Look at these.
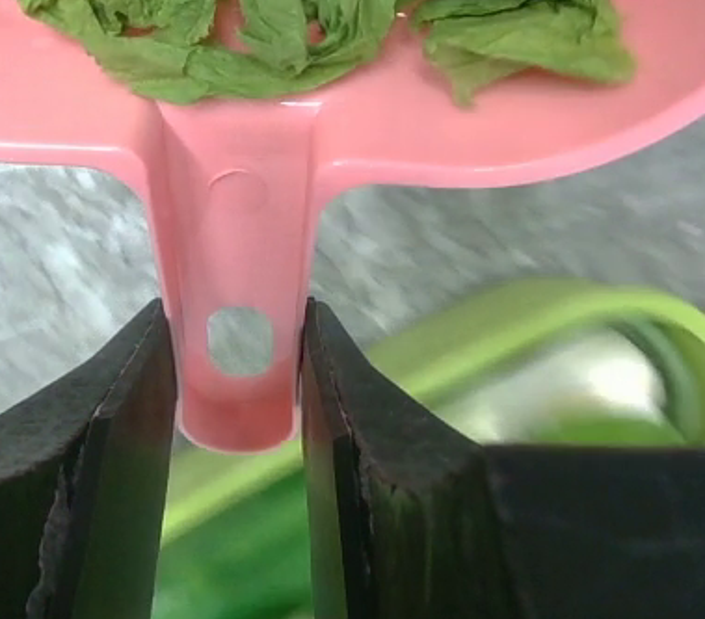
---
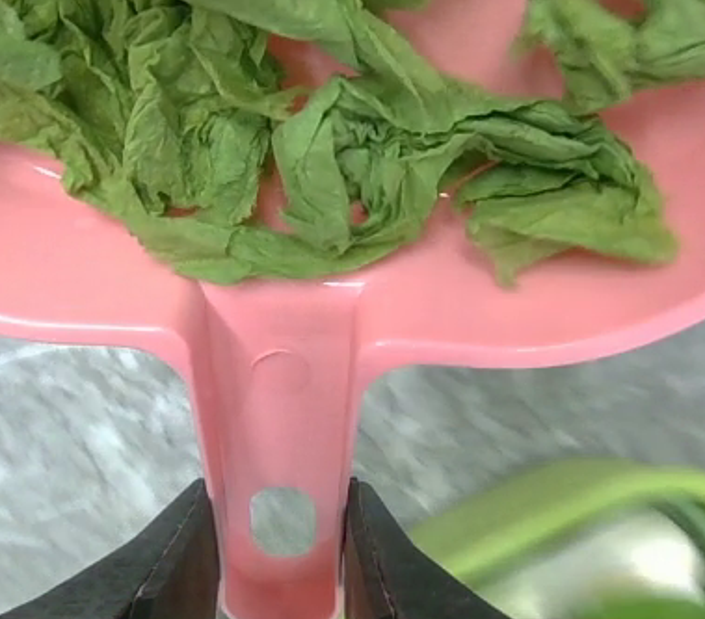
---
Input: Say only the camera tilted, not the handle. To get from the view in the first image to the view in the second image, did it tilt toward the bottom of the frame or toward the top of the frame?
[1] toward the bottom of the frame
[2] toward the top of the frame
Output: [2] toward the top of the frame
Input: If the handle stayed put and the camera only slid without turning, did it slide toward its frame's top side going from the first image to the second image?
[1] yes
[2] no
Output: [1] yes
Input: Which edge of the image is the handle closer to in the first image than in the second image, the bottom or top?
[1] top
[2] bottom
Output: [1] top
